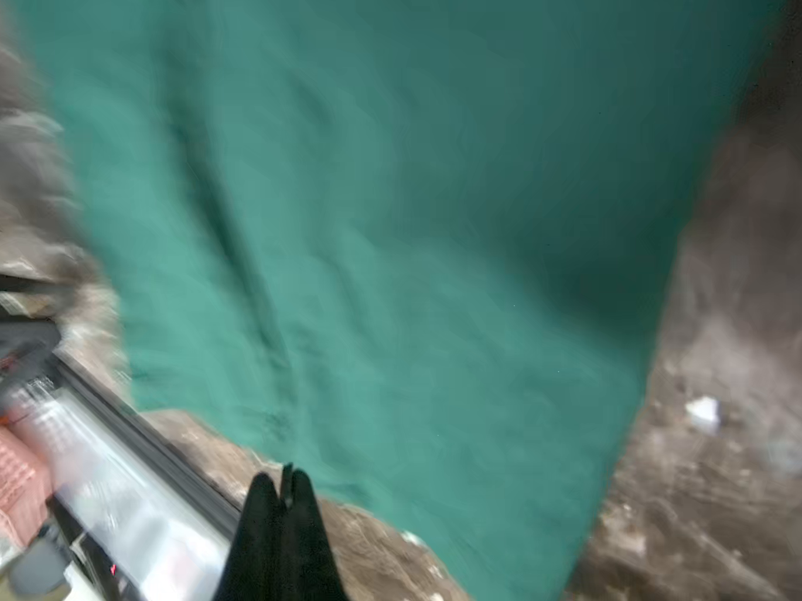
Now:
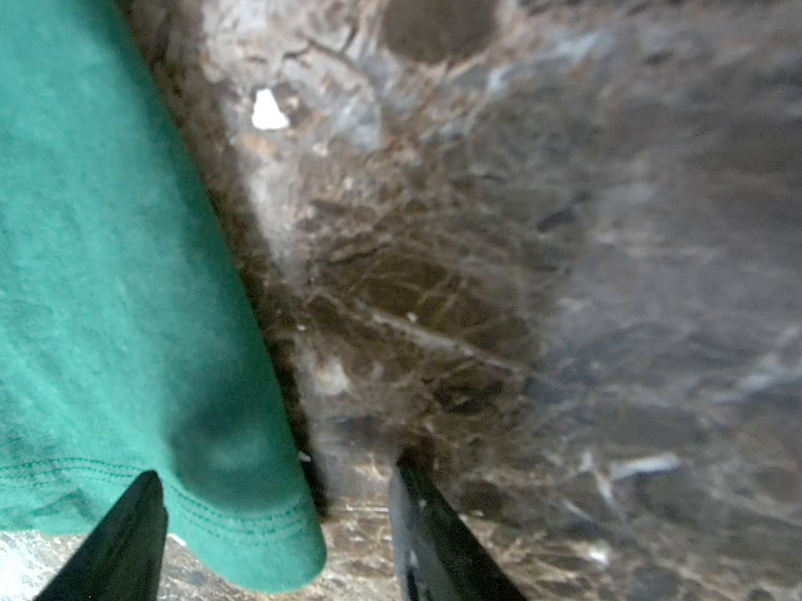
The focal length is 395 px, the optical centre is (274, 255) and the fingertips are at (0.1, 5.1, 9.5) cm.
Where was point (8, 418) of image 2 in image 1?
[335, 429]
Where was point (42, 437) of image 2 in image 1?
[352, 448]
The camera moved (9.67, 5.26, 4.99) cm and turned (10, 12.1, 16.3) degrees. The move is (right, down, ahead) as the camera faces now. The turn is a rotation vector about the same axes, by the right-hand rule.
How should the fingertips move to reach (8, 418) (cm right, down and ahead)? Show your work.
Same point in image 1: (335, 429)
Lens distortion: small
Without the rotation = (335, 429) rotated by (-10, -12.1, -16.3) degrees = (314, 498)
Shift in x = 314 - 8 = 306 px
Pixels from centre = 314 - 274 = 40 px
Depth = (focal length * move right - pixels from centre * move ahead) / shift = (395 * 9.67 - 40 * 4.99) / 306 = (3819.65 - 199.6) / 306 = 3620.05 / 306 = 11.8 cm
Right of the camera ≈ -8.0 cm
Down from the camera ≈ 4.5 cm
From the fingertips = (right, down, depth) - fingertips = (-8.0, 4.5, 11.8) - (0.1, 5.1, 9.5) = (-8.1, -0.6, 2.3) cm
Would closing now pinch that exact spot? no
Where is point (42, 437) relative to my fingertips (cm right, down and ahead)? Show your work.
Same point in image 1: (352, 448)
Lens distortion: small
Without the rotation = (352, 448) rotated by (-10, -12.1, -16.3) degrees = (336, 511)
Shift in x = 336 - 42 = 294 px
Pixels from centre = 336 - 274 = 62 px
Depth = (focal length * move right - pixels from centre * move ahead) / shift = (395 * 9.67 - 62 * 4.99) / 294 = (3819.65 - 309.38) / 294 = 3510.27 / 294 = 11.9 cm
Right of the camera ≈ -7.0 cm
Down from the camera ≈ 5.1 cm
From the fingertips = (right, down, depth) - fingertips = (-7.0, 5.1, 11.9) - (0.1, 5.1, 9.5) = (-7.1, 0.0, 2.4) cm
Would closing now pinch that exact spot? no
